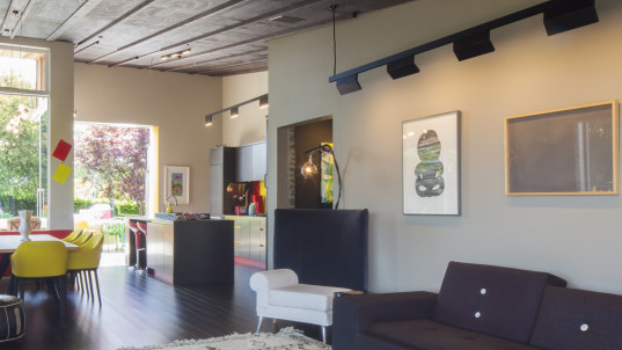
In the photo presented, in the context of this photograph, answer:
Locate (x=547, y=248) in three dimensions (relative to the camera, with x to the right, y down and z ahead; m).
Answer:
(1.70, 0.54, 4.74)

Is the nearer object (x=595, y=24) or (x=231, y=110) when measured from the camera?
(x=595, y=24)

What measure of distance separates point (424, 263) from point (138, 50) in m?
6.48

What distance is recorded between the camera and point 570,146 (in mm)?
4605

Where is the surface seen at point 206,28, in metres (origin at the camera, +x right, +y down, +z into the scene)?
(-1.46, -2.00, 8.45)

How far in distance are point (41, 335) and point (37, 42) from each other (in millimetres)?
5518

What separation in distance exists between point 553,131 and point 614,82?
1.75ft

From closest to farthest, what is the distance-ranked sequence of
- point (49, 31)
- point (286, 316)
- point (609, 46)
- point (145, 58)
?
point (609, 46) → point (286, 316) → point (49, 31) → point (145, 58)

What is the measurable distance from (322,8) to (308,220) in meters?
2.36

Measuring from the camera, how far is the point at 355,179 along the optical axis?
274 inches

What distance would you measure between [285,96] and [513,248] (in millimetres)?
3991

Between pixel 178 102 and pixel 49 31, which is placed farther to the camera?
pixel 178 102

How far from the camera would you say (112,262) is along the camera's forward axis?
38.0 ft

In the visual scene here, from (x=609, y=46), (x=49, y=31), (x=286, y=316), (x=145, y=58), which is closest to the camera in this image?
(x=609, y=46)

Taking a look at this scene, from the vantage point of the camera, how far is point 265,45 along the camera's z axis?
9.65 m

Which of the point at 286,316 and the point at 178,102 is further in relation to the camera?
the point at 178,102

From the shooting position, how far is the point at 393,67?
19.8 feet

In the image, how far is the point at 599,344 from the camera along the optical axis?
12.5 ft

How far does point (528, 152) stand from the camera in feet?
16.1

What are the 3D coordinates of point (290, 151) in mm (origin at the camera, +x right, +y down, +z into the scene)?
(-327, -328, 8737)

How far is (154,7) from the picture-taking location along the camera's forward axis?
750cm

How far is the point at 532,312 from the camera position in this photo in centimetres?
432

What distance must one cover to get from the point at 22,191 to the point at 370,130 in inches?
237
